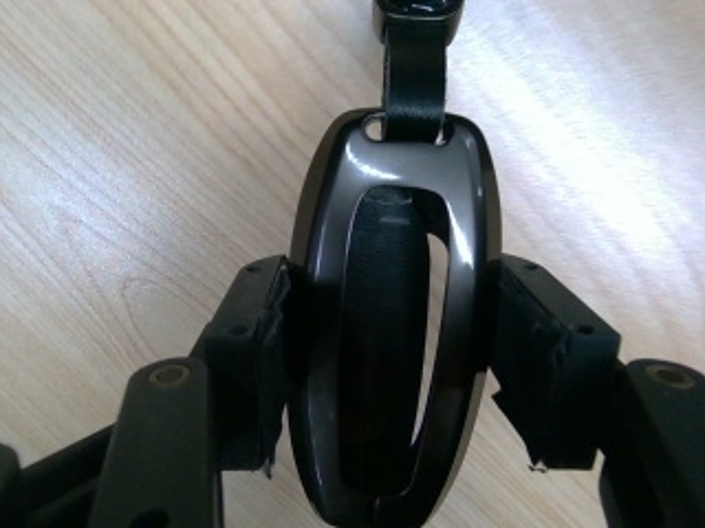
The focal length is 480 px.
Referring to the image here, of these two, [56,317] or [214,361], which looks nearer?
[214,361]

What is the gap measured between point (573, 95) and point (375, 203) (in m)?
0.087

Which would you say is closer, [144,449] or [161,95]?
[144,449]

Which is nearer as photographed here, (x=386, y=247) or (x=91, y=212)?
(x=386, y=247)

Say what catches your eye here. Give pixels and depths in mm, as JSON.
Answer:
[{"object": "glossy dark oval key fob", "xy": [391, 331], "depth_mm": 92}]

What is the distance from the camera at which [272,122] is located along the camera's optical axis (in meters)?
0.146

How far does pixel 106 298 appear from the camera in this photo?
16.2cm

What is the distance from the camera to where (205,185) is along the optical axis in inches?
5.97

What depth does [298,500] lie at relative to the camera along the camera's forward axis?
176 mm

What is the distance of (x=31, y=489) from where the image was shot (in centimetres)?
5.7

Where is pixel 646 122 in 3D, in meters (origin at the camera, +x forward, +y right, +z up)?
(0.140, 0.086, 0.042)

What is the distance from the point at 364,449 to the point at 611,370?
4.9cm

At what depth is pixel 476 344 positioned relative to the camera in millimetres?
91

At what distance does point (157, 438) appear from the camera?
5.6 centimetres

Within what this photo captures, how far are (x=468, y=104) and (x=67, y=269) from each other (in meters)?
0.141

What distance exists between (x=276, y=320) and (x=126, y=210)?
0.325ft

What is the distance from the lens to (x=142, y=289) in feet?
0.527

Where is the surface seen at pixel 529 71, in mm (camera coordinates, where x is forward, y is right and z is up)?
(139, 51, 56)
